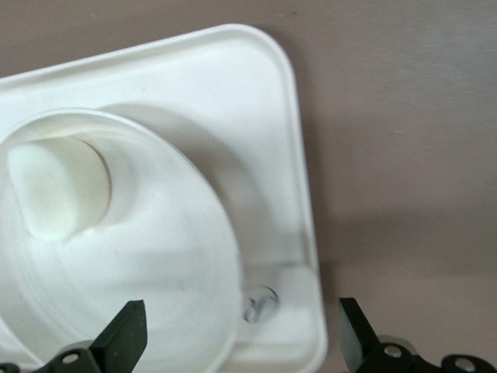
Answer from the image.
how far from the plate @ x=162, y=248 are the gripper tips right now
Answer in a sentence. From the end effector fingertips to the plate @ x=162, y=248 it is 9.0cm.
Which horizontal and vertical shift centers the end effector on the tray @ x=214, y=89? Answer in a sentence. The planar move that aligns the end effector with the tray @ x=214, y=89 is 1.9cm left and 11.2cm up.
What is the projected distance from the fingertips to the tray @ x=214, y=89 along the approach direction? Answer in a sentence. The fingertips would draw even with the tray @ x=214, y=89 after a forward move of 4.7cm.
